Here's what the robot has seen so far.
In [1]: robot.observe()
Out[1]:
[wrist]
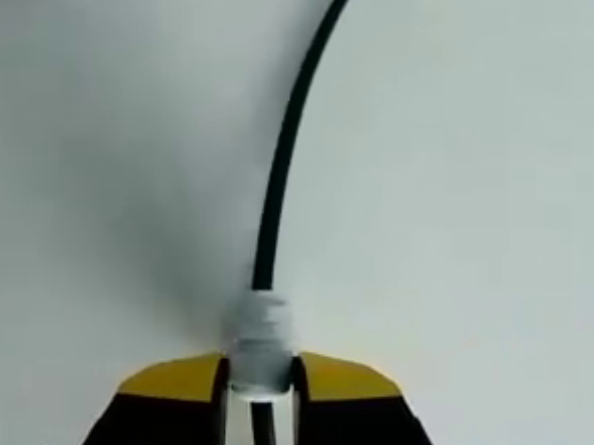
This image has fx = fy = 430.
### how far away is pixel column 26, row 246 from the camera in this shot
14.3 centimeters

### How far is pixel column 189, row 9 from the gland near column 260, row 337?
15.5 centimeters

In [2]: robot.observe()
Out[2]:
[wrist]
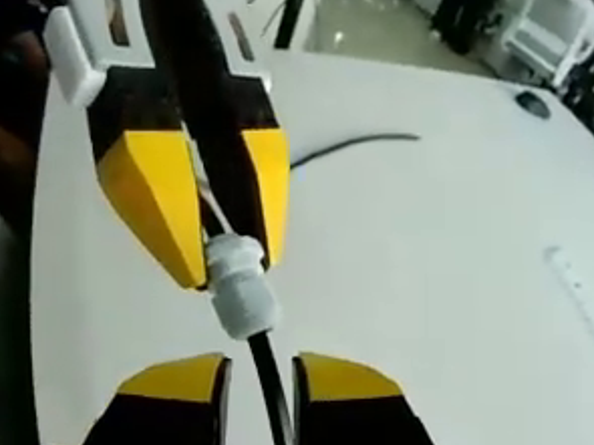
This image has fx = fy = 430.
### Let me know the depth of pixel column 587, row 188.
69.6 centimeters

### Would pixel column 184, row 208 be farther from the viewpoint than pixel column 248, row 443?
no

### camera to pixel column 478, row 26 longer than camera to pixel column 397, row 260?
yes

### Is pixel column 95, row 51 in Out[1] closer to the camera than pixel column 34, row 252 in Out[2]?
yes

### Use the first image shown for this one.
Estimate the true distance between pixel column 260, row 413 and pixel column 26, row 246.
10.7 centimeters

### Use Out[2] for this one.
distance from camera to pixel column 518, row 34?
233.8 centimeters

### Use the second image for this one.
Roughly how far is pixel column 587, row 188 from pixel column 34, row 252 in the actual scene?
87.7 centimeters

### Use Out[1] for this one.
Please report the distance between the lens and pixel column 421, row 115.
16.3 centimeters

